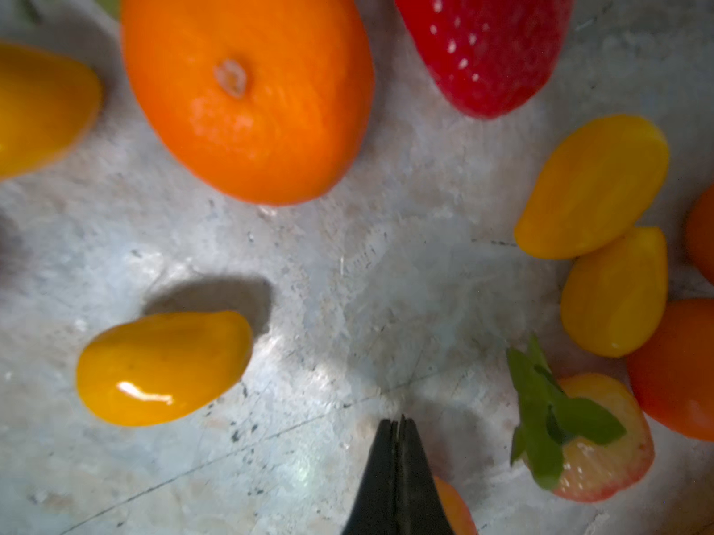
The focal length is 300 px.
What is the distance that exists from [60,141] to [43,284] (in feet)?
0.142

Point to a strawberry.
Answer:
[598, 444]

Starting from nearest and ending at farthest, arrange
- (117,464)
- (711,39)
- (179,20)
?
1. (179,20)
2. (711,39)
3. (117,464)

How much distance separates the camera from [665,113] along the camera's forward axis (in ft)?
0.254

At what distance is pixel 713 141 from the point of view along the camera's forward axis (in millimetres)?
80

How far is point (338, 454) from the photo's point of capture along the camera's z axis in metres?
0.113

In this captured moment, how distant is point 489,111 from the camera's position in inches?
2.51

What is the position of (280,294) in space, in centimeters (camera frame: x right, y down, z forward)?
(-2.2, 0.7, 9.1)

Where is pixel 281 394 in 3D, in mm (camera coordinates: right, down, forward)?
(-24, 39, 103)

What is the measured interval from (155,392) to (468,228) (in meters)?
0.089

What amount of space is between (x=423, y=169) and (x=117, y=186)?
0.251 ft

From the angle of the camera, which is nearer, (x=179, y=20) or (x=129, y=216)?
(x=179, y=20)

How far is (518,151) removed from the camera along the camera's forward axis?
80 millimetres

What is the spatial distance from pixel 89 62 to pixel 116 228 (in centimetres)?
3.4

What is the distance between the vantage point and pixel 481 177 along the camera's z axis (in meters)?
0.082

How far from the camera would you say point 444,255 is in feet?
0.293

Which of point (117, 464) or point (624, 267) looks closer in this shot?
point (624, 267)

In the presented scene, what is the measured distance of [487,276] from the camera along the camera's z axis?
9.2 cm
